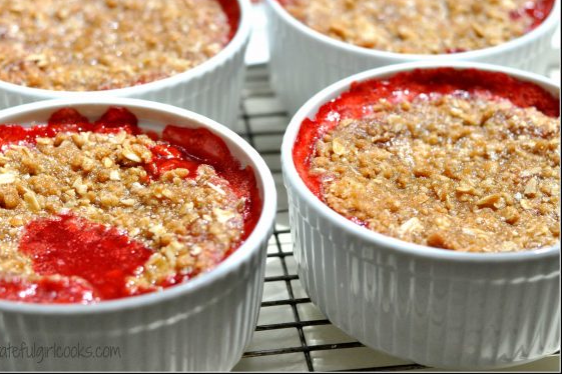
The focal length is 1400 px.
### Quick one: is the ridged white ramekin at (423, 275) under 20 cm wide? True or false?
True

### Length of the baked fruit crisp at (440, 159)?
It measures roughly 9.3 cm.

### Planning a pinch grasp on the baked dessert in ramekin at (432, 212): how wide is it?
The baked dessert in ramekin at (432, 212): about 10.6 cm.

